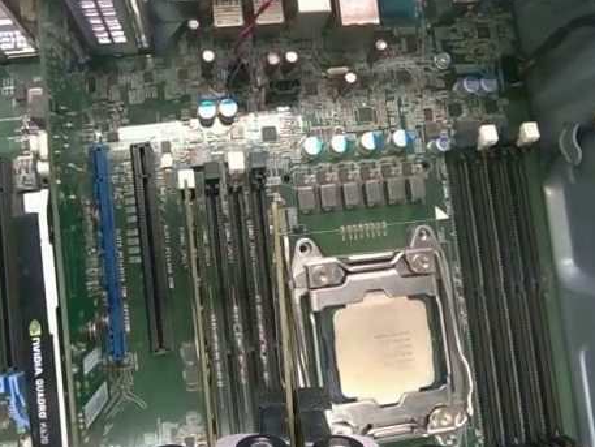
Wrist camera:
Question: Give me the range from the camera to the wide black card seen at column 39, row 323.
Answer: approximately 5.8 inches

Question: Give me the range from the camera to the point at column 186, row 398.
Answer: approximately 8.7 inches

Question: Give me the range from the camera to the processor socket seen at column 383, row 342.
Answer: approximately 9.1 inches

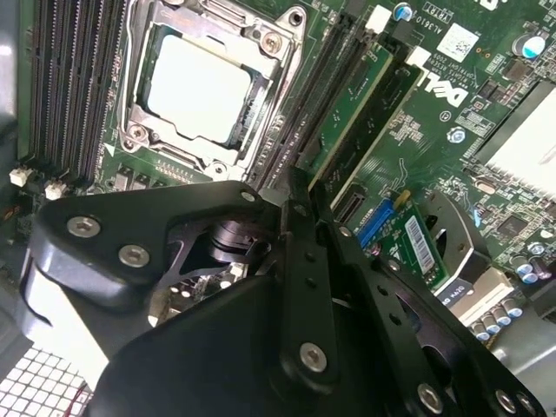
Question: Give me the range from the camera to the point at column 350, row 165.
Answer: approximately 6.3 inches

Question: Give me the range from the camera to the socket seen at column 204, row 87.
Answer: approximately 6.3 inches

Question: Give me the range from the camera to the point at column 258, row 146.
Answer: approximately 7.0 inches

